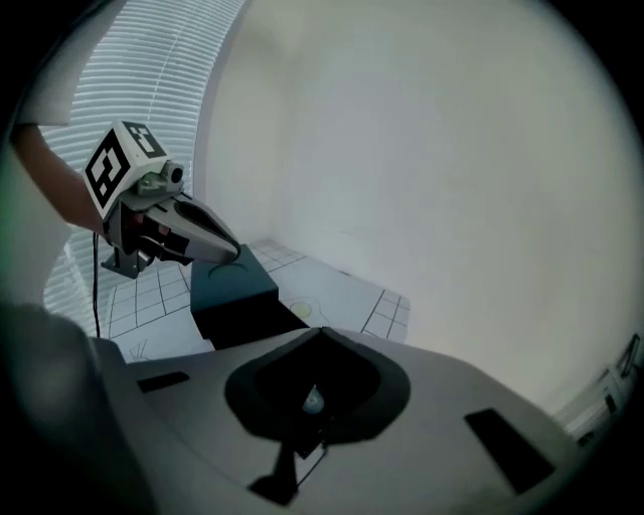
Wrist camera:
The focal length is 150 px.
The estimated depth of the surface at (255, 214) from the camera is 0.571 metres.
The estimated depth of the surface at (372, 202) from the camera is 0.388 metres.
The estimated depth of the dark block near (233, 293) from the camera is 0.226 metres.
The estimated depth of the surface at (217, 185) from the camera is 0.412 metres.
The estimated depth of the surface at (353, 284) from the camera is 0.429 metres.
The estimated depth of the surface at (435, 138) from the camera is 0.257 metres.
